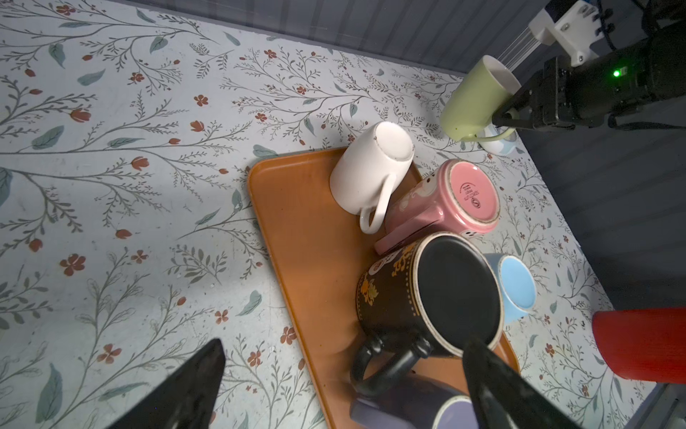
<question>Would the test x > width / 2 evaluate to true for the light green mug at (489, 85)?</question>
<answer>yes</answer>
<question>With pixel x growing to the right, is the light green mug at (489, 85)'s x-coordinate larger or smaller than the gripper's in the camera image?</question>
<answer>larger</answer>
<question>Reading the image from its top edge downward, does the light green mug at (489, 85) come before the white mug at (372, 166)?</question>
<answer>yes</answer>
